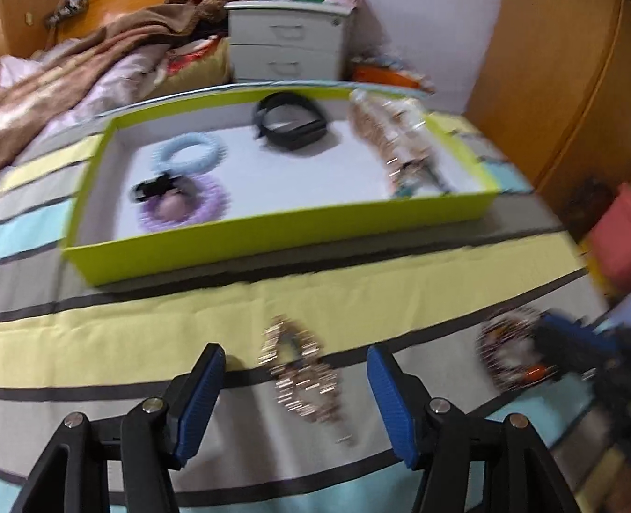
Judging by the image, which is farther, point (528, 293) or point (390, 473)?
point (528, 293)

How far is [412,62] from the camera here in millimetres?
1075

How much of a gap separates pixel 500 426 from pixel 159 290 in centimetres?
15.9

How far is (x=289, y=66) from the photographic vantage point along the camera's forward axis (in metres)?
0.824

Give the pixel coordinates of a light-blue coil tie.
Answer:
(187,153)

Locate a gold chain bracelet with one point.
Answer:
(299,380)

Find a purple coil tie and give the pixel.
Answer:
(187, 212)

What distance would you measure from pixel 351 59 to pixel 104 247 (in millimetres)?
1269

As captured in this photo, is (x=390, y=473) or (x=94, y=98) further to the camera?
(x=94, y=98)

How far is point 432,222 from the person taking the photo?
7.12 inches

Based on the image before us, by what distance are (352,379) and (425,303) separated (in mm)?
61

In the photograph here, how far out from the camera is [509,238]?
199 mm

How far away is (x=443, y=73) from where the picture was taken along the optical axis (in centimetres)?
108.3

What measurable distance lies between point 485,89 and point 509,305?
1.249 metres

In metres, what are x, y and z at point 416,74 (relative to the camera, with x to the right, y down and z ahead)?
(0.470, -0.825, 1.059)

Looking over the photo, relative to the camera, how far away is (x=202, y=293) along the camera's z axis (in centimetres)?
13.6

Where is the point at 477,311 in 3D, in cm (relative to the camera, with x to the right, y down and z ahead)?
(9.9, 3.2, 15.3)

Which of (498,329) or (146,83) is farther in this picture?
(146,83)

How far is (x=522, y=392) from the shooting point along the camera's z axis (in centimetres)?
12.4

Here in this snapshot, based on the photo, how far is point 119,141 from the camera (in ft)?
0.617

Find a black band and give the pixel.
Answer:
[292, 125]

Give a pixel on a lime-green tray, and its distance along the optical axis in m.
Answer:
[253, 238], 0.139 m
